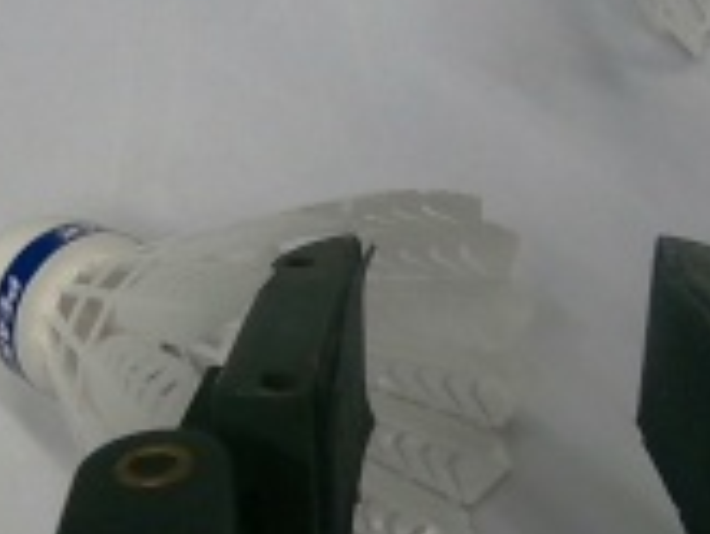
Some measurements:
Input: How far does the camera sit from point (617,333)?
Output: About 0.138 meters
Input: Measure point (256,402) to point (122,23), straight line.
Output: About 0.125 meters
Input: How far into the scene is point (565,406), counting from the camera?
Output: About 0.136 meters
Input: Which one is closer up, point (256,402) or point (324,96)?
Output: Point (256,402)
